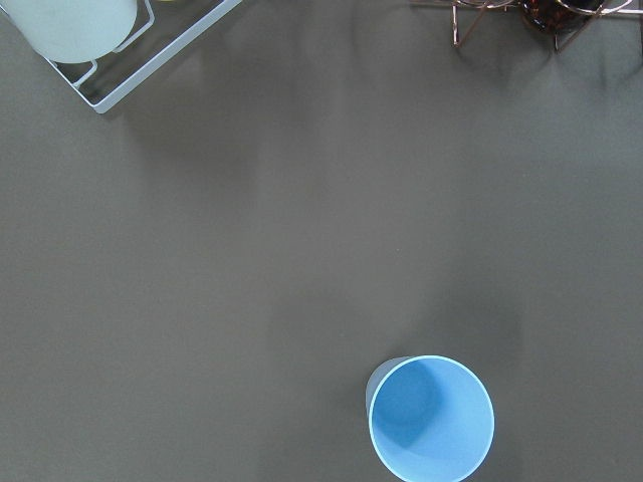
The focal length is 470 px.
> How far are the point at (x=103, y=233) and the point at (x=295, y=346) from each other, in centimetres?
17.5 cm
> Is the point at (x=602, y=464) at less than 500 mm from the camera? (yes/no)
yes
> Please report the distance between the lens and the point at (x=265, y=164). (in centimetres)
38.1 cm
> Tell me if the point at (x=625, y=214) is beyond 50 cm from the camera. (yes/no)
no
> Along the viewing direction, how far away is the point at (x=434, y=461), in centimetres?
30.4 cm
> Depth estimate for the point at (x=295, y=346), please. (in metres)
0.363 m
